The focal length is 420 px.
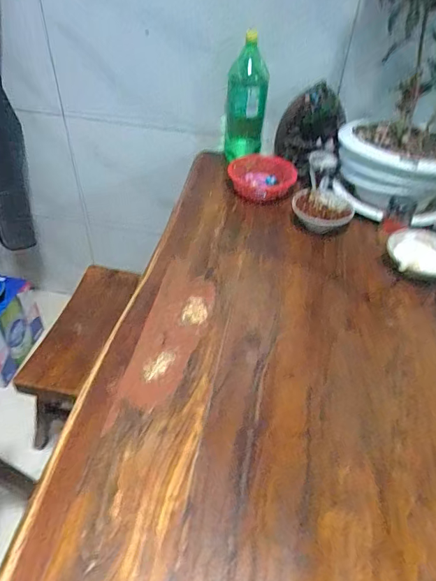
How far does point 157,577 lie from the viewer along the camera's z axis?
491 millimetres

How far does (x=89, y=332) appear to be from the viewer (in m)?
1.134

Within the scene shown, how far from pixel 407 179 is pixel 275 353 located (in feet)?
1.771

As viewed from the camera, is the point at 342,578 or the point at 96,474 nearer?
the point at 342,578

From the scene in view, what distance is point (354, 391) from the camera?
67.8 cm

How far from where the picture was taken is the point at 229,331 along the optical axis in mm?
750

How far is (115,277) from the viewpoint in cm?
124.3

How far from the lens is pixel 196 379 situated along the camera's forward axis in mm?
680

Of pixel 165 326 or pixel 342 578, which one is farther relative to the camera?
pixel 165 326

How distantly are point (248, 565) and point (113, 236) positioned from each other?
143.5 centimetres

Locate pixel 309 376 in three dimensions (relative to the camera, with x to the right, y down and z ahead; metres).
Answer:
(0.148, 0.139, 0.690)

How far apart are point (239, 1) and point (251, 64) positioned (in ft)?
0.807

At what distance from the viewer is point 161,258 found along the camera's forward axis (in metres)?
0.884

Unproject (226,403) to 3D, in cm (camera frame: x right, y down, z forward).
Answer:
(1.3, 17.3, 65.1)

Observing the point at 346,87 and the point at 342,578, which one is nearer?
the point at 342,578

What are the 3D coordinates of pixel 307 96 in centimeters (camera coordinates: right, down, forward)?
(21.1, -45.5, 99.4)

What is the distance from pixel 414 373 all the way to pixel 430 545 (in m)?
0.268

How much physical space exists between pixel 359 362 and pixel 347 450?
0.552 ft

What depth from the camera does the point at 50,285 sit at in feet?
6.132

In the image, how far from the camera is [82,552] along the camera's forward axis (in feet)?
1.654

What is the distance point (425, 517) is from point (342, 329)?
12.51 inches

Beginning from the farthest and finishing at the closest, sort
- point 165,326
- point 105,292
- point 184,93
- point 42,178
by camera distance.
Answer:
point 42,178, point 184,93, point 105,292, point 165,326

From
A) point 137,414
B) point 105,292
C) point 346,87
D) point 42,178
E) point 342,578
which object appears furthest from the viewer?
point 42,178
